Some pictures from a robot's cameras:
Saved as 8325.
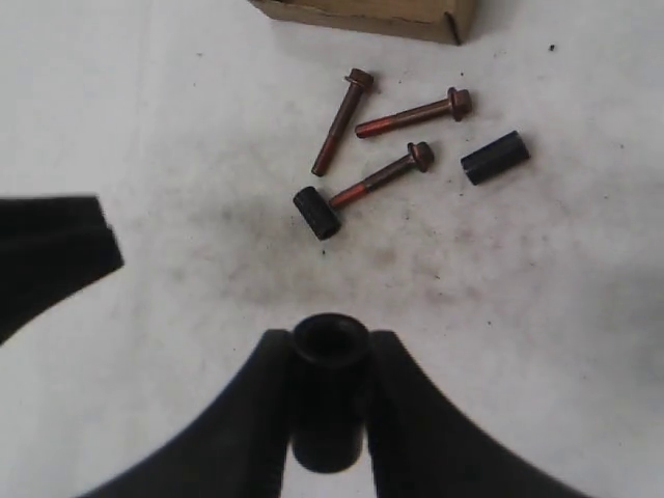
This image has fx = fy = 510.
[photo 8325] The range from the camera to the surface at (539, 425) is 11.0 in.
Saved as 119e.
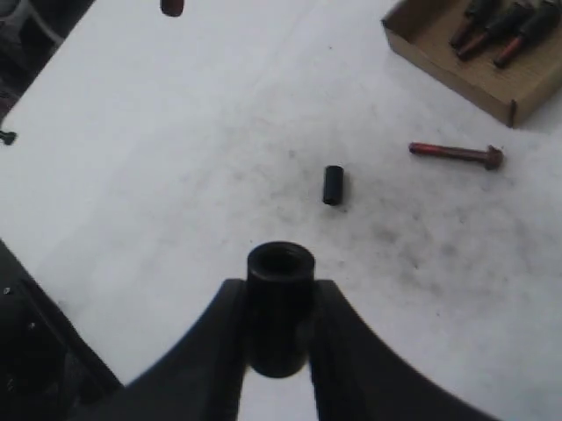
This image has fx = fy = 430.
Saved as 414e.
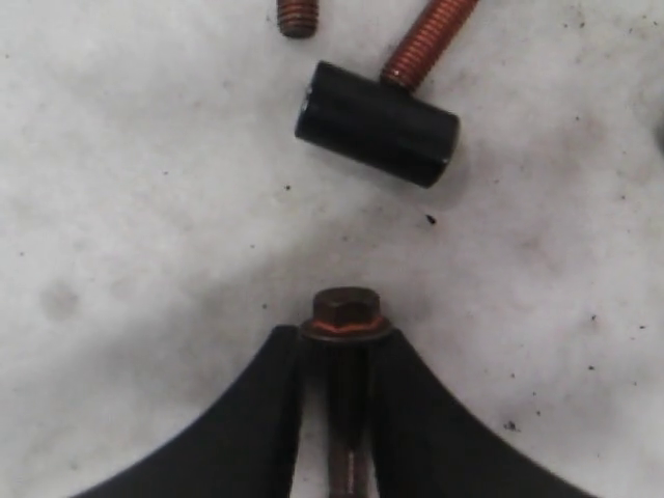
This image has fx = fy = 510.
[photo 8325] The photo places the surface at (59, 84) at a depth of 18.7 in.
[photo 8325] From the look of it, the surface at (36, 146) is 19.0 in from the camera.
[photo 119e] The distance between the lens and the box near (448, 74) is 15.0 in.
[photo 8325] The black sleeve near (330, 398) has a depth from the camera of 4.2 in.
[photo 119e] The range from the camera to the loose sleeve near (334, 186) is 15.6 in.
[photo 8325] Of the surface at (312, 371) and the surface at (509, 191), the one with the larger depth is the surface at (509, 191).
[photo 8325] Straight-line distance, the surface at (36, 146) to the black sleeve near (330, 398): 19.0 in.
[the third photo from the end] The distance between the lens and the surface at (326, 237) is 13.3 in.
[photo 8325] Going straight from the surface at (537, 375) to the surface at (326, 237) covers 5.9 in.
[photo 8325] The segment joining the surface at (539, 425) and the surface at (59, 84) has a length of 18.9 in.
